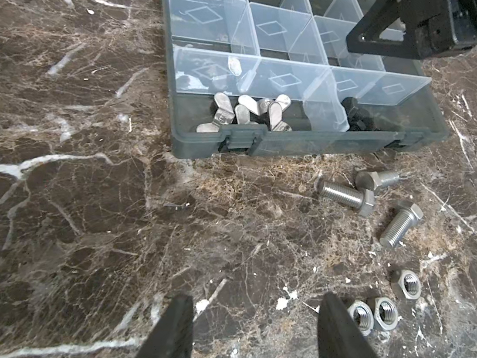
- If y increases upward from the bottom of the image, is the y of the silver nut seen at (x=363, y=310) minus the y of the screw seen at (x=410, y=214) negative or positive?
- negative
- Turning the photo 90 degrees so its left edge becomes the bottom, would the silver nut seen at (x=363, y=310) be below or above the gripper?
- above
